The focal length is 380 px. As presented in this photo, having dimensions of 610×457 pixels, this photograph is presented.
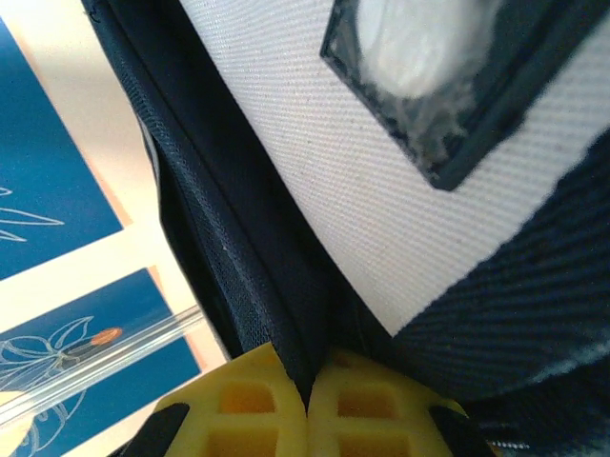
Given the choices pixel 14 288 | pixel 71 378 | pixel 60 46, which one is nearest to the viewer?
pixel 60 46

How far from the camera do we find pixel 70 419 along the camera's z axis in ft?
2.488

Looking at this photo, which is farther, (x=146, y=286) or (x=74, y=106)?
(x=146, y=286)

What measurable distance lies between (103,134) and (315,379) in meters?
0.427

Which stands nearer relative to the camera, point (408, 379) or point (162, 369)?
point (408, 379)

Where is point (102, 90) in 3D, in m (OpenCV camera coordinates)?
(-0.202, -0.139, 0.373)

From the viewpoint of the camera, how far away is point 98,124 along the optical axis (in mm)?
398

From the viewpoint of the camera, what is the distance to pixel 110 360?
0.808 metres

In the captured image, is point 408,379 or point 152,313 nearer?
point 408,379

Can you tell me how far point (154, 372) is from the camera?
0.821m

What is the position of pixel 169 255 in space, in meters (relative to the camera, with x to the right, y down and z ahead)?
(-0.237, 0.048, 0.661)

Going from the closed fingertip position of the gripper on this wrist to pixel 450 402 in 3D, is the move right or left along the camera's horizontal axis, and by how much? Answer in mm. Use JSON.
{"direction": "right", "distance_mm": 24}

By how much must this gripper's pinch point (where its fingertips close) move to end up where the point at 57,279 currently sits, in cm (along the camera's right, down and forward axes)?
(-36.4, 4.2, 45.4)

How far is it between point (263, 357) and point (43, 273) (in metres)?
0.570

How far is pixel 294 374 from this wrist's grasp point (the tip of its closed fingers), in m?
0.022

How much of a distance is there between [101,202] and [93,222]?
3.8 cm

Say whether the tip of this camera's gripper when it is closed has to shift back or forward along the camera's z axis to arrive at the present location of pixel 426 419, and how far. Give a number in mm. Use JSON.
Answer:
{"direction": "back", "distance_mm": 34}

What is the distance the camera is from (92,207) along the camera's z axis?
1.581ft

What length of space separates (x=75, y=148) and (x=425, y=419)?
17.85 inches

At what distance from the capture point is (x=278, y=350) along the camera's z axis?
2.83 inches

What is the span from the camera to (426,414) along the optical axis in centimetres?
6.1

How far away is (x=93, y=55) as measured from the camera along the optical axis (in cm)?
34.4

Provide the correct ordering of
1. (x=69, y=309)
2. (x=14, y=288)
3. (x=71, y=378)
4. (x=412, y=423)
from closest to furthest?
(x=412, y=423)
(x=14, y=288)
(x=69, y=309)
(x=71, y=378)

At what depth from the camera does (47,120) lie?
366 mm

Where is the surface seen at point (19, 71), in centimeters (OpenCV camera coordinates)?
(-24.6, -13.6, 32.2)

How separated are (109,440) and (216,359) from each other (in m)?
0.255

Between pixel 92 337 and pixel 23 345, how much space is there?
0.124 m
